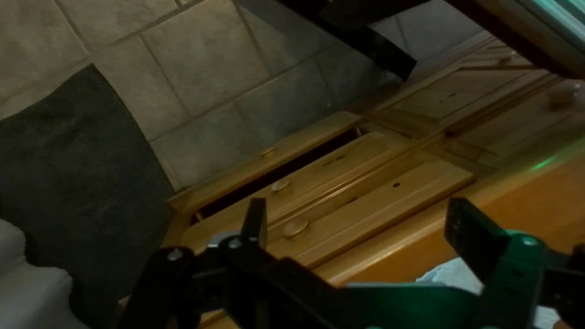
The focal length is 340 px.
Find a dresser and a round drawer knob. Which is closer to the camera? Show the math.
Dresser: at (470, 134), depth ~ 60.7 cm
Round drawer knob: at (297, 225), depth ~ 54.3 cm
Depths: 54.3 < 60.7
Closer to the camera: round drawer knob
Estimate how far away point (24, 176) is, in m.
1.088
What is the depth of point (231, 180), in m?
0.895
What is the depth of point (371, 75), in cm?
116.2
